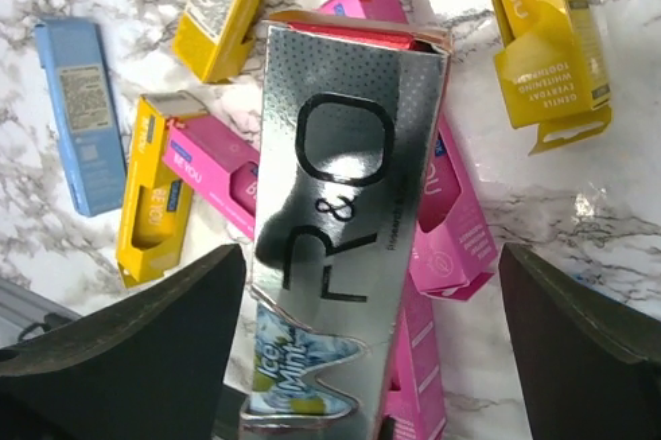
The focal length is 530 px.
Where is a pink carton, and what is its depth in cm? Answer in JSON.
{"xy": [213, 159], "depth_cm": 34.6}
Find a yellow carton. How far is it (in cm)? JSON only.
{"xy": [551, 67], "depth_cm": 21.8}
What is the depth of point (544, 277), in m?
0.111
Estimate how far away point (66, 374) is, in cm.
6.8
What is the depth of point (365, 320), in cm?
16.2
